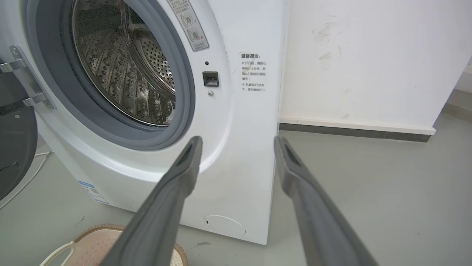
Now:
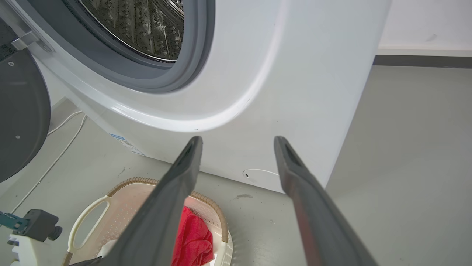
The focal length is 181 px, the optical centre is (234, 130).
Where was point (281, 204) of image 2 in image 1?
[235, 249]
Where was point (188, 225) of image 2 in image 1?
out of view
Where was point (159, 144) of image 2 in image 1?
[130, 192]
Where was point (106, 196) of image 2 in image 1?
[72, 242]
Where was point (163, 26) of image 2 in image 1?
[146, 91]
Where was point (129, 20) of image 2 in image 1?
[119, 85]
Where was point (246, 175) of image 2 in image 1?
[206, 221]
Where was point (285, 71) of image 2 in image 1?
[233, 149]
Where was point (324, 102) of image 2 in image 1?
[256, 167]
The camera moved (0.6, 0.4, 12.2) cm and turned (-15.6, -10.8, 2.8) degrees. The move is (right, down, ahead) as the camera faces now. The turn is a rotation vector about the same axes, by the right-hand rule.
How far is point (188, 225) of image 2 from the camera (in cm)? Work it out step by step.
In image 1: out of view, so can't triangulate
Depth by eye ≈ 40.1 cm
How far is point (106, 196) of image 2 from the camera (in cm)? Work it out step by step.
In image 1: (72, 242)
Lens distortion: too large to triangulate
Depth by eye ≈ 39.7 cm
